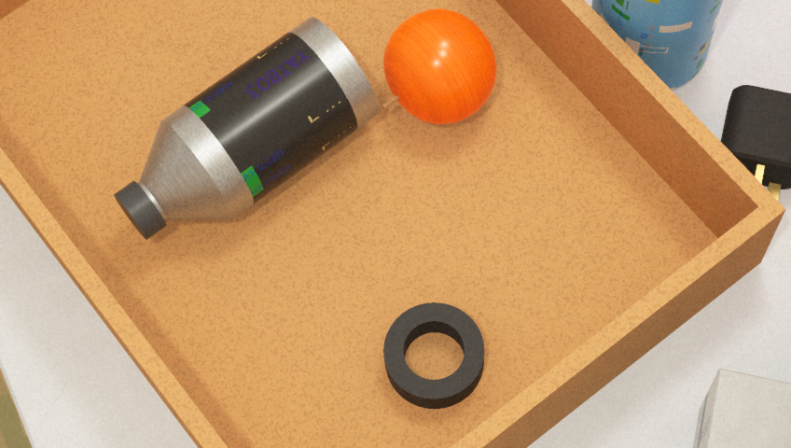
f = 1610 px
estimated depth of the spot at (390, 357)	0.840 metres
real distance the spot at (180, 63) to the bottle near (251, 131)	0.110 metres
dist the spot at (154, 79) to the plug near (760, 134)	0.343 metres
measured depth of the plug near (760, 134)	0.867 metres
sensor-to-spot at (537, 237) distance	0.882 metres
camera-to-bottle near (251, 131) distance	0.844 metres
3D dist the spot at (537, 237) to the spot at (390, 357)	0.110 metres
